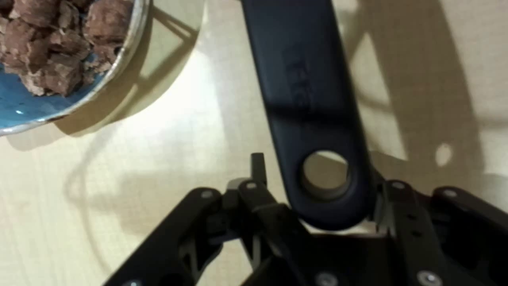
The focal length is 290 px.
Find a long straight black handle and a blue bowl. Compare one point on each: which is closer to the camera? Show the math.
Long straight black handle: at (311, 107), depth: about 10.8 cm
Blue bowl: at (29, 111), depth: about 20.9 cm
Comparison: 10.8 < 20.9
Answer: long straight black handle
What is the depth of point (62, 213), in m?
0.256
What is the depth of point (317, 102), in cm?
10.7
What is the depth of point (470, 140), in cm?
16.1
